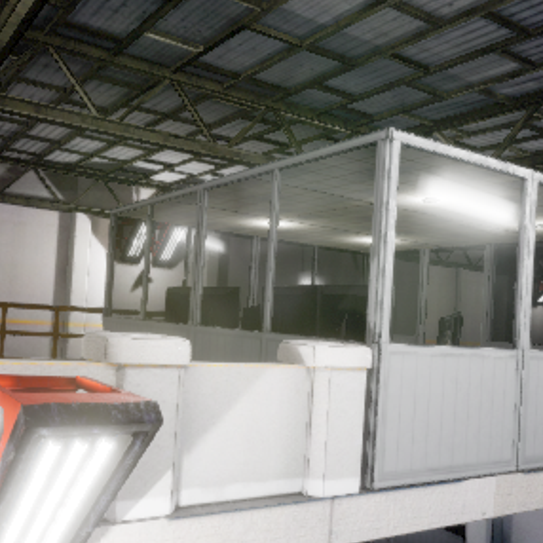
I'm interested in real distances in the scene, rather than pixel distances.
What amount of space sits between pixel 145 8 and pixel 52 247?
9445 millimetres

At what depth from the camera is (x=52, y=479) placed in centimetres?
269

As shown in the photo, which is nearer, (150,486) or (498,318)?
(150,486)

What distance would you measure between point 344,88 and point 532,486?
6214 millimetres

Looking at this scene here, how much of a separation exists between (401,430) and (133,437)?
10.4 ft

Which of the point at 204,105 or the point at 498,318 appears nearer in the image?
the point at 204,105

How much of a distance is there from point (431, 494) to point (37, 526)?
3721 millimetres

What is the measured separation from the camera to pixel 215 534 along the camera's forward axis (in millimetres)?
4111

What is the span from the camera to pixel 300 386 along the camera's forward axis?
15.6 ft

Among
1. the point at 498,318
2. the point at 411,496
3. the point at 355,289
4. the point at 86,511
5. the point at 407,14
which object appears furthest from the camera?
the point at 498,318

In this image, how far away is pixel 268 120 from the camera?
37.4ft

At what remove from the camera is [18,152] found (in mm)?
14036

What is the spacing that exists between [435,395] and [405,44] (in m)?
4.69

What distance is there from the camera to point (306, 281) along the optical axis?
2043 centimetres

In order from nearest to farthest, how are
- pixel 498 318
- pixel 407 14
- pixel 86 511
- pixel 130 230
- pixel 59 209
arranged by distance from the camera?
pixel 86 511 < pixel 407 14 < pixel 59 209 < pixel 130 230 < pixel 498 318

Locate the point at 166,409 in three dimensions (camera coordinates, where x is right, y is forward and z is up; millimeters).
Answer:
(-711, 3935, -919)

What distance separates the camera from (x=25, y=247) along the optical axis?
15.0 metres

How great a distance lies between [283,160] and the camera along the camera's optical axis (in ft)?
20.9

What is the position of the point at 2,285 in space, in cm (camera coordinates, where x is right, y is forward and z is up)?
(-680, 1458, -37)

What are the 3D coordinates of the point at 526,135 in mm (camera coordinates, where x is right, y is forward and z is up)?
(4564, 11913, 2439)

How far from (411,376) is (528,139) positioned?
810 centimetres

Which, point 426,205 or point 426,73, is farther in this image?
point 426,73

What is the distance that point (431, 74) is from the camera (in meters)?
9.02
